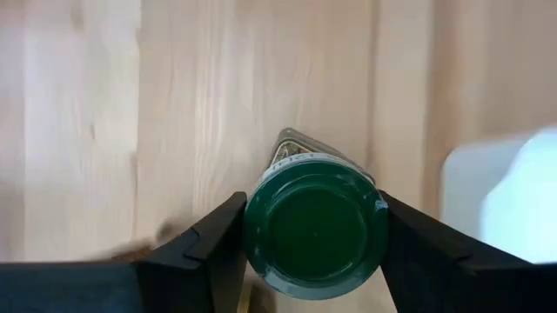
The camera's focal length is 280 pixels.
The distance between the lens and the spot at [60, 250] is 22.9 cm.
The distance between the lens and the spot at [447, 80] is 23.0 cm.
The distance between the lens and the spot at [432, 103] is 23.1 cm.
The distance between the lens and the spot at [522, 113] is 23.2 cm.
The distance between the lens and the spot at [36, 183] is 22.7 cm.
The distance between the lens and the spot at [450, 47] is 23.0 cm.
